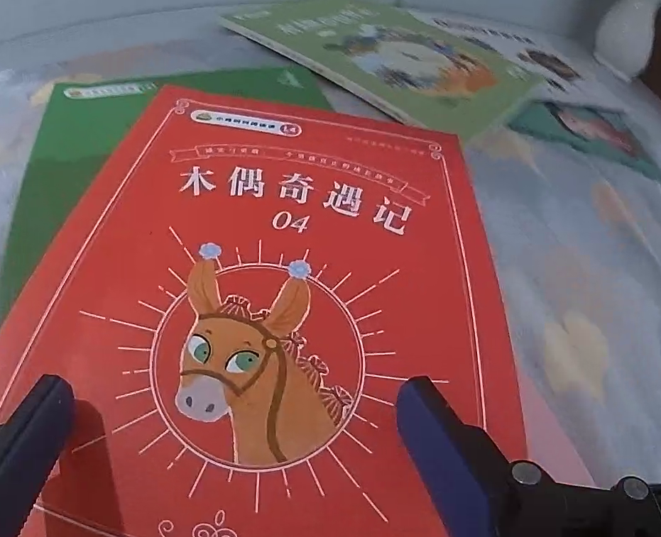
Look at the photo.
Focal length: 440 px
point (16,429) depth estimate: 7.1 centimeters
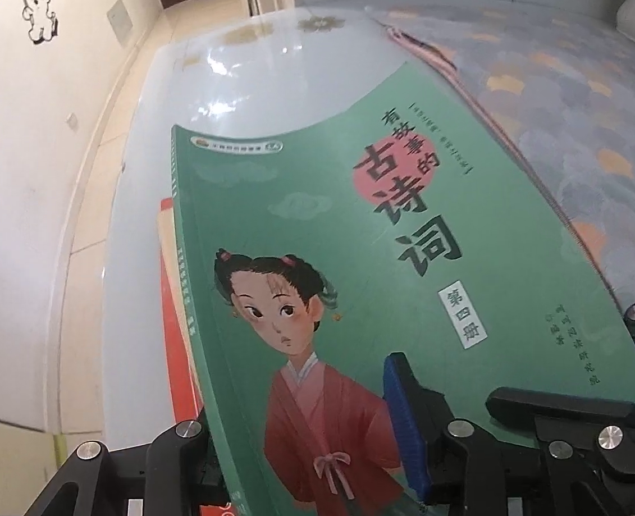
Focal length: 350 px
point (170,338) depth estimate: 20.2 centimeters
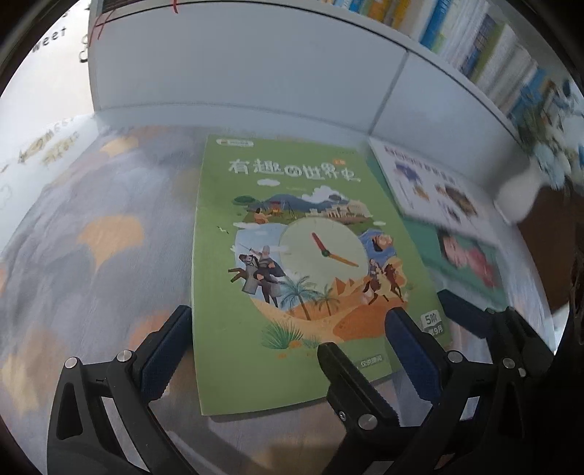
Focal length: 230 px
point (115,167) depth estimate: 17.1 centimeters
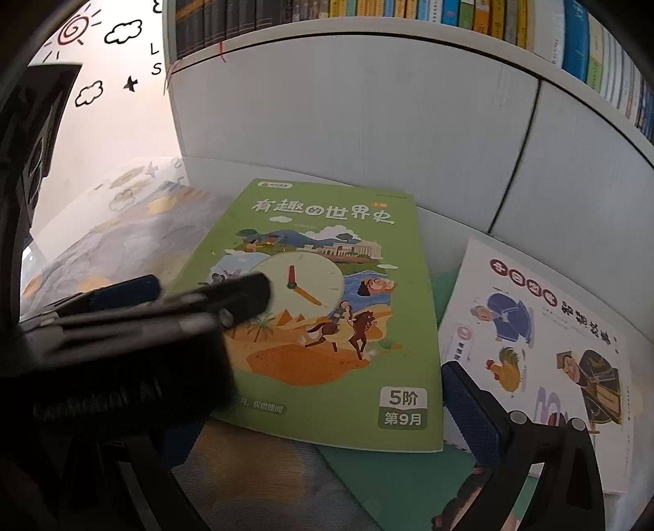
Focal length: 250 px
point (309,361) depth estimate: 11.7 centimeters
